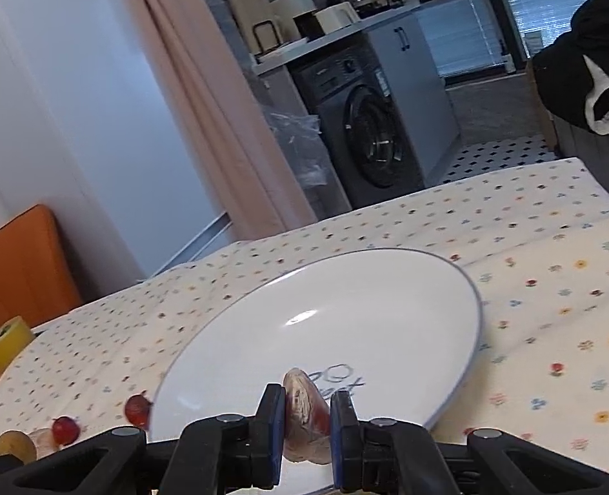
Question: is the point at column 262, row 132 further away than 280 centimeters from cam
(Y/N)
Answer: N

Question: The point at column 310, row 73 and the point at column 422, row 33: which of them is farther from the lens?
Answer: The more distant is the point at column 422, row 33.

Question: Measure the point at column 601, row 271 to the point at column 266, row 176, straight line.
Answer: Around 118 centimeters, point to point.

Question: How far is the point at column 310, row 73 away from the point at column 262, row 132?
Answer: ~46 centimeters

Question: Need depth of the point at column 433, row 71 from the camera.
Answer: It's roughly 251 centimeters from the lens.

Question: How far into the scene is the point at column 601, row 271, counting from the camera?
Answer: The depth is 27 centimeters.

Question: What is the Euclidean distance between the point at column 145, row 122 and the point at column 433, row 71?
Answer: Just about 187 centimeters.

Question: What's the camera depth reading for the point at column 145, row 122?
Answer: That's 117 centimeters.

